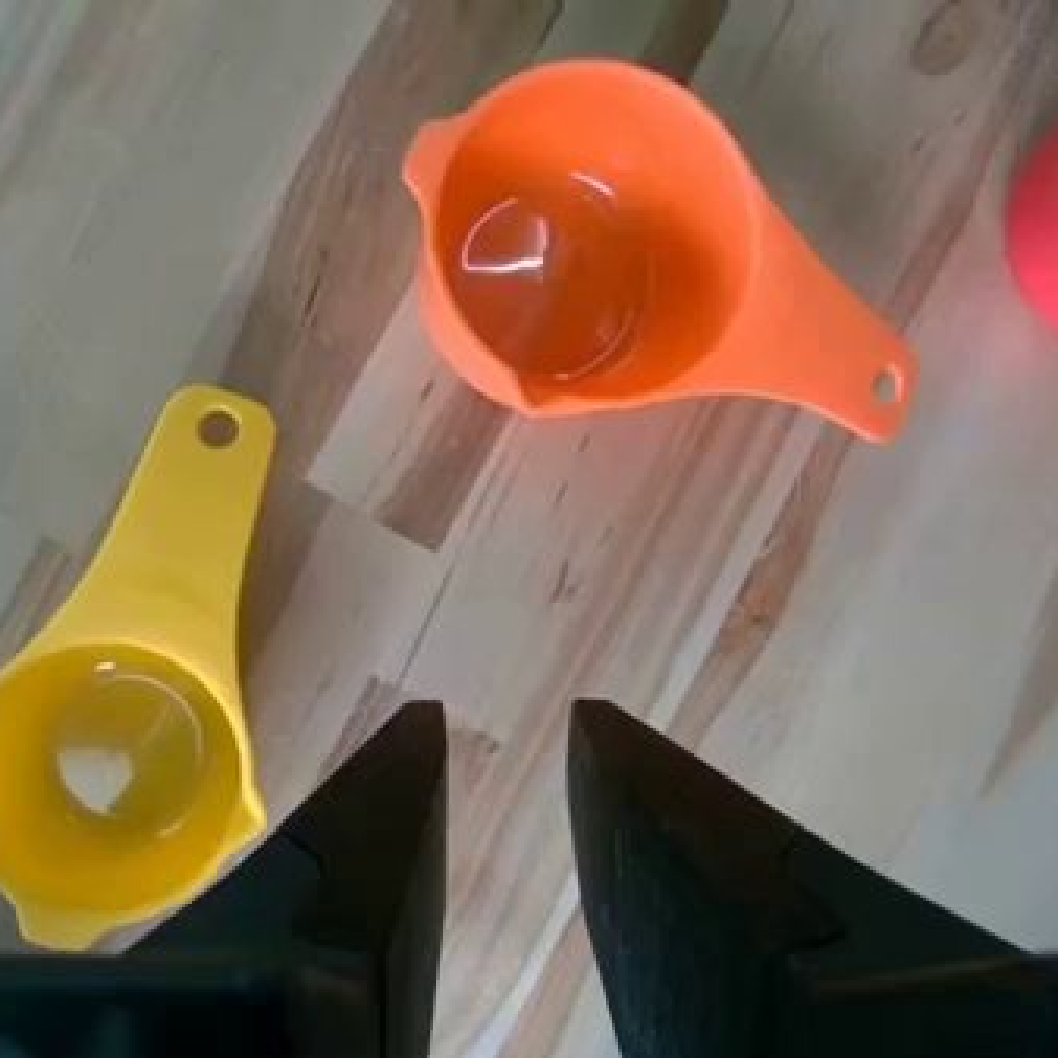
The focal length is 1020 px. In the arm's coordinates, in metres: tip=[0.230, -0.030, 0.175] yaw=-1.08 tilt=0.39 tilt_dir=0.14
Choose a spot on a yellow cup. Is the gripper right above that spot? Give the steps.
Yellow cup: at (111, 748)
Going straight down, the gripper lands at: (371, 652)
Gap right in the picture ~ -0.073 m
Gap up in the picture ~ -0.027 m
Picture right, in the arm's axes = (cos(yaw), sin(yaw)) = (cos(-1.08), sin(-1.08)) = (0.471, -0.882)
Picture up, in the arm's axes = (-sin(yaw), cos(yaw)) = (0.882, 0.471)
Move = gap right * picture right + gap up * picture up = -0.073 * (0.471, -0.882) + (-0.027) * (0.882, 0.471) = (-0.058, 0.052) m
Target = tip + move = (0.230, -0.030) + (-0.058, 0.052) = (0.172, 0.022) m
Length of the move = sqrt((-0.058)**2 + 0.052**2) = 0.078 m
Lined up (within 0.02 m)? 0.078 >= 0.02, so no
